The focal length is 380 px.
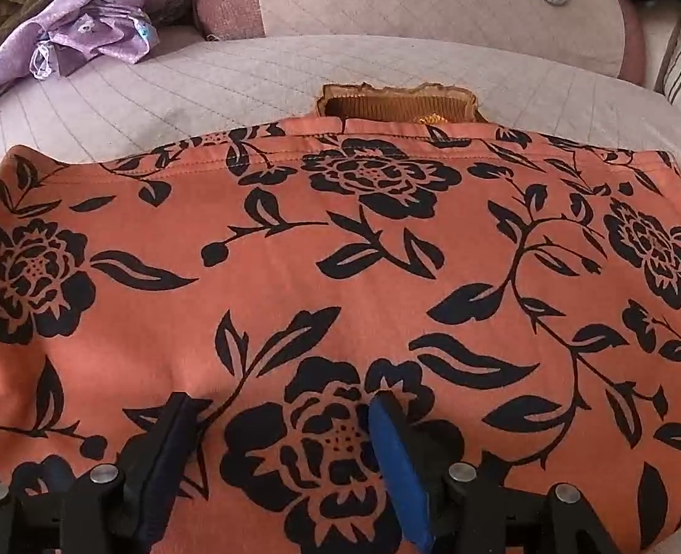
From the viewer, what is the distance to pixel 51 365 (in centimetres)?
10.4

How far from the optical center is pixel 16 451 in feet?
0.27

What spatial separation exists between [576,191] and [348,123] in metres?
0.13

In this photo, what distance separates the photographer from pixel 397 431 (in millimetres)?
91

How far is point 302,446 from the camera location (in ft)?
0.32

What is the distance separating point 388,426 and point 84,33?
460mm

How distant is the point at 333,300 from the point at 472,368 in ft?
0.16

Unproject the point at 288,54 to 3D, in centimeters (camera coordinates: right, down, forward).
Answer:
(-4.4, -22.5, 33.6)

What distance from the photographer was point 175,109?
26.2 cm

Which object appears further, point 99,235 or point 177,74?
point 177,74

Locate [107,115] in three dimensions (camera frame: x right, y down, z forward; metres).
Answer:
(-0.193, -0.144, 0.263)

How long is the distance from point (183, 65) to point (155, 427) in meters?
0.37

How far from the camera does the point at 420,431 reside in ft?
0.33

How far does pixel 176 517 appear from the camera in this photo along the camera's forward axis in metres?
0.08

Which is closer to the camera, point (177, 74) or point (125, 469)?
point (125, 469)

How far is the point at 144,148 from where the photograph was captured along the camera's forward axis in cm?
22.7

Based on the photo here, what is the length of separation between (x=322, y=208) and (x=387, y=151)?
0.198ft

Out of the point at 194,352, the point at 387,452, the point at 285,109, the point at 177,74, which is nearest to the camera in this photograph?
the point at 387,452

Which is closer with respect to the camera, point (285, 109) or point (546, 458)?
point (546, 458)

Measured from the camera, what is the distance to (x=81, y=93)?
0.973ft

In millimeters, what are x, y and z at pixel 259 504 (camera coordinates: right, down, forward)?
(-20, 61, 87)

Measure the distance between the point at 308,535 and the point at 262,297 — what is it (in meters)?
0.08

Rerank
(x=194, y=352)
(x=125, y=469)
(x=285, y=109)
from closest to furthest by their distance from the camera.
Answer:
(x=125, y=469), (x=194, y=352), (x=285, y=109)
